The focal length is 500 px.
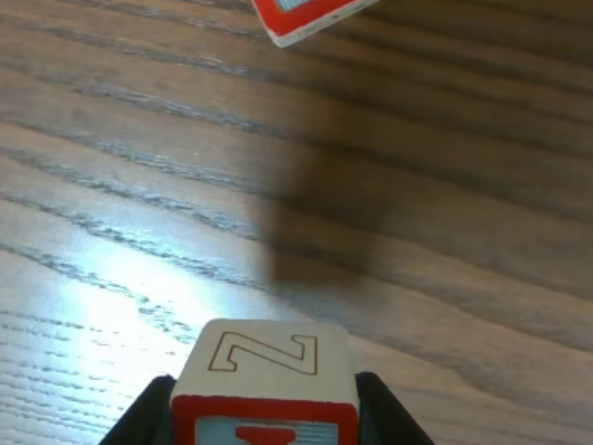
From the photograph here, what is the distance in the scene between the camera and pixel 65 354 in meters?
0.141

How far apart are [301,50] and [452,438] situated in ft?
0.379

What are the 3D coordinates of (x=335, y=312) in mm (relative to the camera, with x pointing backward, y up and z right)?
(-137, -24, 10)

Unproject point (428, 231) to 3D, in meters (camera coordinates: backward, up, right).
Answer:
(-0.131, -0.002, 0.033)

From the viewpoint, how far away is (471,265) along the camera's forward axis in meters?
0.133

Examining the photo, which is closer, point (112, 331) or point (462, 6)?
point (462, 6)

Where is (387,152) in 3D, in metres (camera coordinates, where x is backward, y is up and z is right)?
(-0.125, 0.017, 0.022)

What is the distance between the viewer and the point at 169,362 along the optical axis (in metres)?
0.142

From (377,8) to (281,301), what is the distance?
3.00 inches

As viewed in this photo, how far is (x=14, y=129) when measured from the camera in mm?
123

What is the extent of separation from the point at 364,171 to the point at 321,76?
0.025 m

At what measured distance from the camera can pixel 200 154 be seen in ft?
0.411

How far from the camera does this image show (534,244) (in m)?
0.132

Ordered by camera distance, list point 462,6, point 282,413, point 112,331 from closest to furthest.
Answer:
point 282,413 → point 462,6 → point 112,331

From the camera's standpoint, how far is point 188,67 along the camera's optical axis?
0.119 meters

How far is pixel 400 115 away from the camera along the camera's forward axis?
123 millimetres

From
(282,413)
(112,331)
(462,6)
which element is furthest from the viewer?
(112,331)

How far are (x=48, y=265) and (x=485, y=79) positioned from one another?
4.79 inches

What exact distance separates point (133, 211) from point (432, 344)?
88 millimetres

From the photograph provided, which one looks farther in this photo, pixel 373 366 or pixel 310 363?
pixel 373 366

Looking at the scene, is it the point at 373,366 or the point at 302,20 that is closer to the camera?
the point at 302,20

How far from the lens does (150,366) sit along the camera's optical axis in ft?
0.467

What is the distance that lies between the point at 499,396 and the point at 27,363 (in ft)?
0.449
